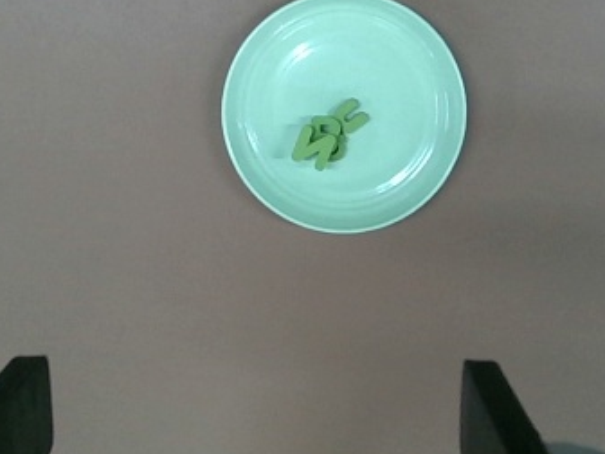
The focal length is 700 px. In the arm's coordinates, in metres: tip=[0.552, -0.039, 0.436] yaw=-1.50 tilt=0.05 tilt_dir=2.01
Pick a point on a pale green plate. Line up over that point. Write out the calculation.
Pale green plate: pixel (400, 74)
Where the gripper would land: (312, 154)
Error right in the picture ≈ 0.076 m
Error up in the picture ≈ 0.066 m
Picture right, in the arm's axes = (cos(yaw), sin(yaw)) = (cos(-1.50), sin(-1.50)) = (0.071, -0.997)
Picture up, in the arm's axes = (-sin(yaw), cos(yaw)) = (0.997, 0.071)
Move = error right × picture right + error up × picture up = 0.076 × (0.071, -0.997) + 0.066 × (0.997, 0.071) = (0.071, -0.071) m
Target = tip + move = (0.552, -0.039) + (0.071, -0.071) = (0.623, -0.110) m
Length of the move = √(0.071² + (-0.071)²) = 0.100 m
Lined up before the move (within 0.02 m)? 0.100 ≥ 0.02, so no
